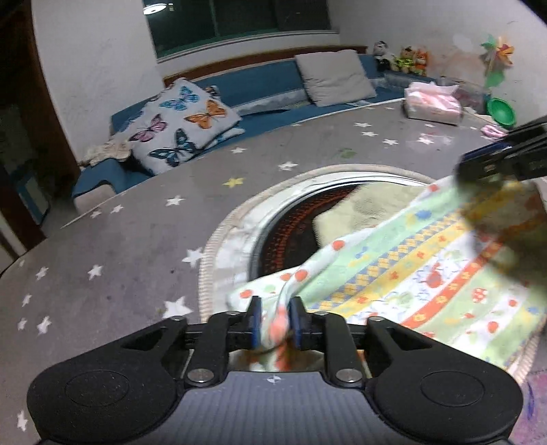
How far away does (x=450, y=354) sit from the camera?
0.061 meters

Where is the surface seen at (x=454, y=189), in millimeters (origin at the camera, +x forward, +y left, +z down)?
(191, -165, -48)

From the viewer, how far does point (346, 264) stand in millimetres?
176

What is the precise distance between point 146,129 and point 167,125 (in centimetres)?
12.3

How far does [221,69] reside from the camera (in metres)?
1.666

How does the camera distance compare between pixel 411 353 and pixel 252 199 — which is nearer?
pixel 411 353

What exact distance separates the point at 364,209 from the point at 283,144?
0.216m

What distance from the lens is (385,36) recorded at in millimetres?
1728

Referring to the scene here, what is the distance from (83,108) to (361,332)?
6.425 feet

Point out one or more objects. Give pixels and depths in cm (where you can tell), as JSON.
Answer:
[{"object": "small garment", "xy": [427, 267], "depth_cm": 16.9}, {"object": "star-patterned table", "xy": [119, 246], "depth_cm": 27.3}, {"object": "green bowl", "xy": [500, 111]}, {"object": "pink tissue pack", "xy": [432, 106], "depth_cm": 40.8}, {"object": "butterfly pillow", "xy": [185, 127], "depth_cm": 121.0}, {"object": "grey pillow", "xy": [335, 77], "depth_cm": 163.4}]

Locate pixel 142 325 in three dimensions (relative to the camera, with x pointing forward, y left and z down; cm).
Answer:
(18.8, 11.4, 7.1)

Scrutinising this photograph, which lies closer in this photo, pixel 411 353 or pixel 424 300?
pixel 411 353

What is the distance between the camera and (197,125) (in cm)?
123.8

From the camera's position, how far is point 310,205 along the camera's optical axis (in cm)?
27.4

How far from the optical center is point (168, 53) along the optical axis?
171.1cm

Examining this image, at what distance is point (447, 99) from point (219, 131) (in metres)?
1.168

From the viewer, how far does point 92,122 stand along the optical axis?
1.269m

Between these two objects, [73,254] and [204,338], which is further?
[73,254]
